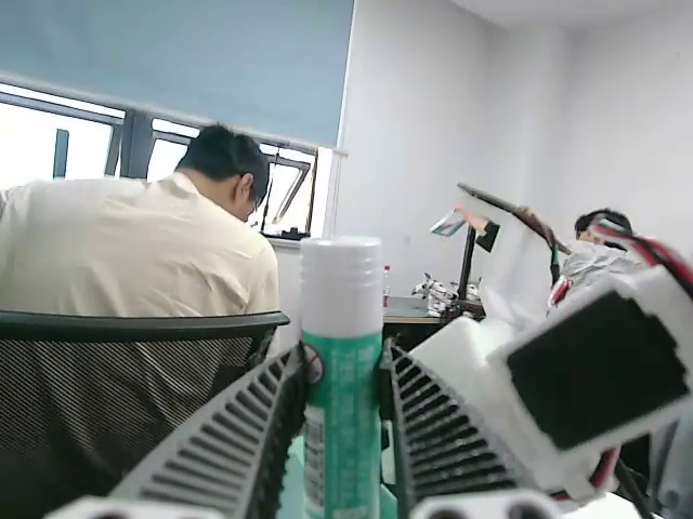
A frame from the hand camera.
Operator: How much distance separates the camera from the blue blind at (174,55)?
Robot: About 99.6 in
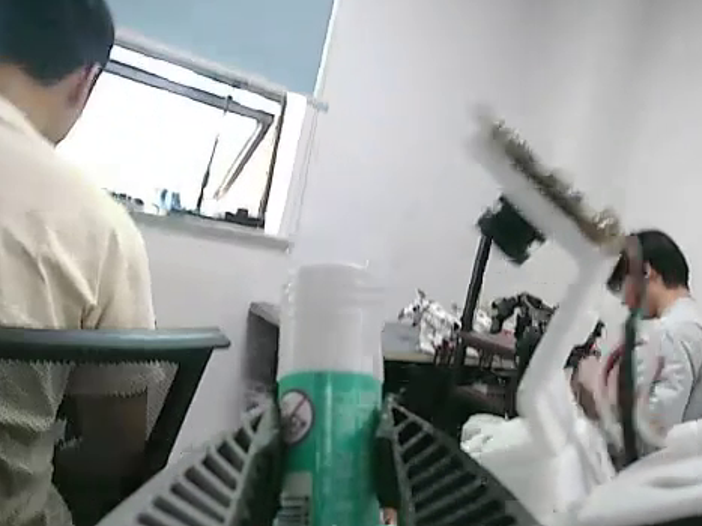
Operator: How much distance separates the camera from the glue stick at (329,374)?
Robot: About 4.7 in
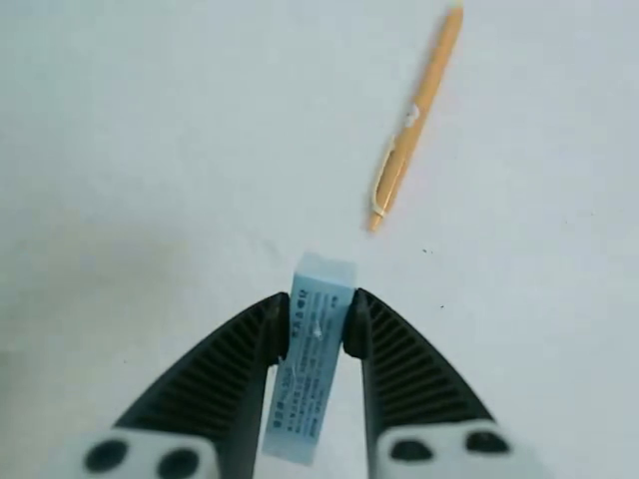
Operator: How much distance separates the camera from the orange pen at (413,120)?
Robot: About 10.6 in
